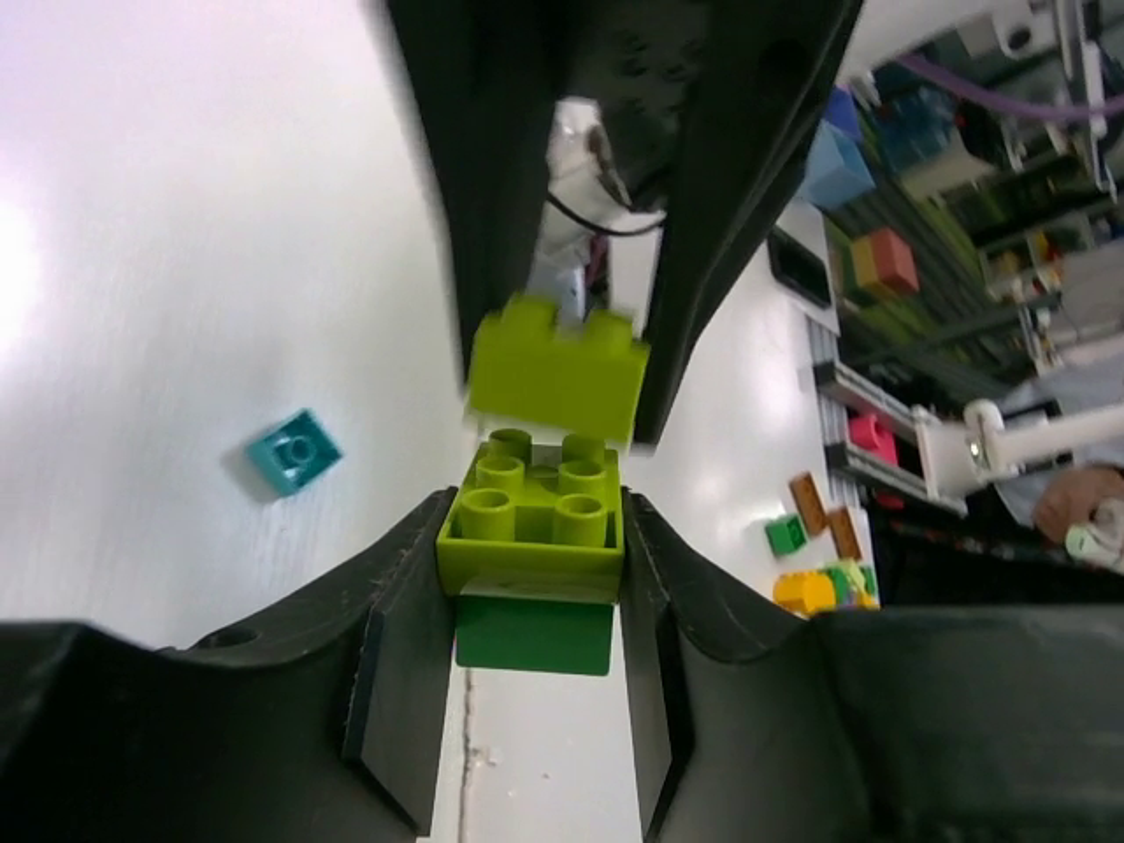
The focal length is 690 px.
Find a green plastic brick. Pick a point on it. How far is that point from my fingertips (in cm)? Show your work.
Where the fingertips would meet: pixel (537, 508), depth ≈ 14.9 cm
Green plastic brick: pixel (575, 381), depth ≈ 12.7 cm
Forward = object depth - fingertip depth = 12.7 - 14.9 = -2.2 cm
Right of the fingertips ≈ 0.8 cm
Down from the fingertips ≈ -2.6 cm
Distance = √(forward² + right² + down²) = √((-2.2)² + 0.8² + (-2.6)²) = 3.5 cm
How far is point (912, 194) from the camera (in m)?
4.476
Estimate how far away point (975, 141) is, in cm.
436.8
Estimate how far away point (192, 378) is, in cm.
32.7
